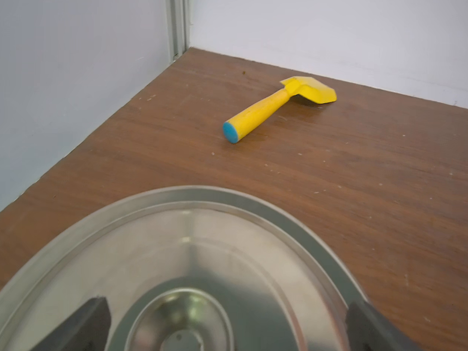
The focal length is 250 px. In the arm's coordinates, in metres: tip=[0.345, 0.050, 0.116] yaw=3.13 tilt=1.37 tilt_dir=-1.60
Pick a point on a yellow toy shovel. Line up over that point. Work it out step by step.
Yellow toy shovel: at (278, 105)
Spot straight below the gripper: below the picture
Error right in the picture ≈ 0.085 m
Error up in the picture ≈ 0.288 m
Picture right, in the arm's axes = (cos(yaw), sin(yaw)) = (cos(3.13), sin(3.13)) = (-1.000, 0.012)
Picture up, in the arm's axes = (-sin(yaw), cos(yaw)) = (-0.012, -1.000)
Move = error right × picture right + error up × picture up = 0.085 × (-1.000, 0.012) + 0.288 × (-0.012, -1.000) = (-0.088, -0.287) m
Target = tip + move = (0.345, 0.050) + (-0.088, -0.287) = (0.257, -0.237) m
Length of the move = √((-0.088)² + (-0.287)²) = 0.300 m
Lined up before the move (within 0.02 m)? 0.300 ≥ 0.02, so no
